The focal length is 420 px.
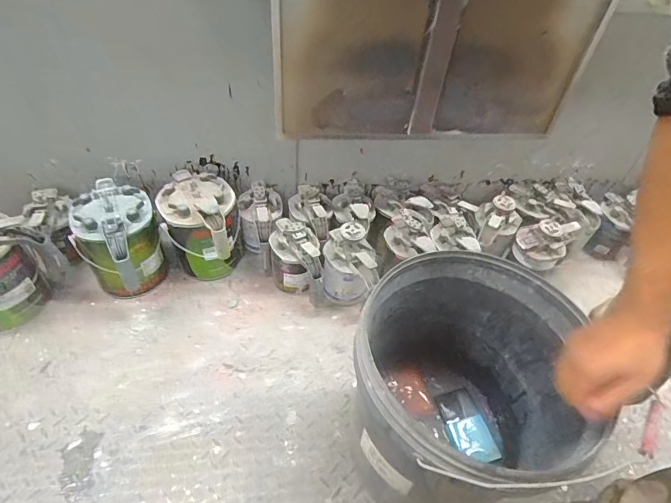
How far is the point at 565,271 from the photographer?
1.185m

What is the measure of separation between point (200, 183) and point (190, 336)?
0.344 meters

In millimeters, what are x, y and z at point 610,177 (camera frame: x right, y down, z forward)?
(777, -209, 1181)

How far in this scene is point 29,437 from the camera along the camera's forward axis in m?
0.758

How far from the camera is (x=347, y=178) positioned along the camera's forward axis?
43.46 inches

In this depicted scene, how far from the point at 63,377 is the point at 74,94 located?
615mm

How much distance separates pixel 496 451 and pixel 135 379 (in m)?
0.702

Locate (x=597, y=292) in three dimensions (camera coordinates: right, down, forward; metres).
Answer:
(0.737, 0.114, 1.175)

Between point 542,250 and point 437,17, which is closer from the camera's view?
point 437,17

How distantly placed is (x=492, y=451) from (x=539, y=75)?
73.7cm

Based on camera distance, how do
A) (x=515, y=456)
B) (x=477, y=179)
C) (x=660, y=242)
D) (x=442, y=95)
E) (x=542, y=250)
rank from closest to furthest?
1. (x=660, y=242)
2. (x=515, y=456)
3. (x=442, y=95)
4. (x=542, y=250)
5. (x=477, y=179)

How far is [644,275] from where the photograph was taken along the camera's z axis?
417 mm

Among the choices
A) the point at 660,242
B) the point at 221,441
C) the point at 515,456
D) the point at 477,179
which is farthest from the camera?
the point at 477,179

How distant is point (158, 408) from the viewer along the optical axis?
2.676 ft

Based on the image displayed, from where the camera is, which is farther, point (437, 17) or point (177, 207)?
point (177, 207)

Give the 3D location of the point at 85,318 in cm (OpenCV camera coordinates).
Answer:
(-55.0, 14.7, 92.2)

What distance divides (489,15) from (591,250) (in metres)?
0.730

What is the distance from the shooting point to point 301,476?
0.752 metres

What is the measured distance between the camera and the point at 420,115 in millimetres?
895

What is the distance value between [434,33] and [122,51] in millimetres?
597

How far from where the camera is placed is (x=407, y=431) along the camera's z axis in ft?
1.519

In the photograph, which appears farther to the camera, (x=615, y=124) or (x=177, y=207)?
(x=615, y=124)

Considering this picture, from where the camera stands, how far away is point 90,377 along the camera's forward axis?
33.09 inches
